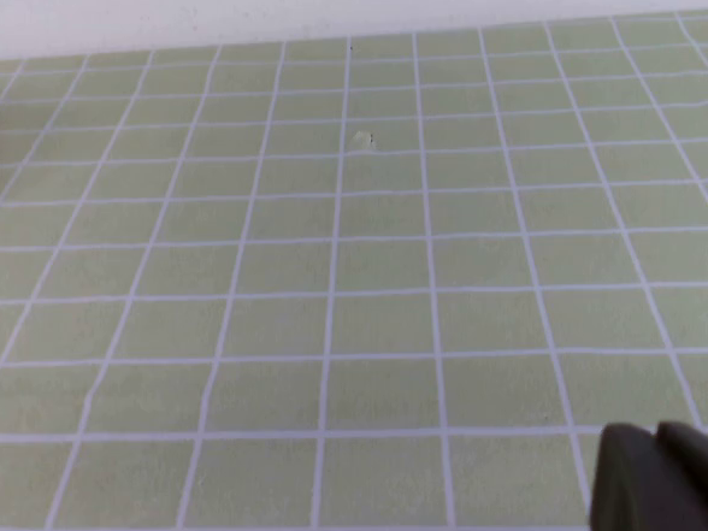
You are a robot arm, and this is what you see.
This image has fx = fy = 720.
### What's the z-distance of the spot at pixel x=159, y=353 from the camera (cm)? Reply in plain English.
The spot at pixel x=159, y=353 has a depth from the camera of 30.9 centimetres.

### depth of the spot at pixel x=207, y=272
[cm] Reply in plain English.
The spot at pixel x=207, y=272 has a depth from the camera of 34.6 centimetres.

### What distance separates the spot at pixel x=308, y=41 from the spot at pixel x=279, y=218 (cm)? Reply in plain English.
The estimated distance from the spot at pixel x=279, y=218 to the spot at pixel x=308, y=41 is 20.0 centimetres.

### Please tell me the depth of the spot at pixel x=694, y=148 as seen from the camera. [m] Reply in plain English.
Along the camera's viewing axis, the spot at pixel x=694, y=148 is 0.419 metres out.

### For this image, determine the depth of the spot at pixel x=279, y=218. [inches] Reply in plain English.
In this image, the depth of the spot at pixel x=279, y=218 is roughly 14.8 inches.

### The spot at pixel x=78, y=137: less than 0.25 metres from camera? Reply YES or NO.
NO

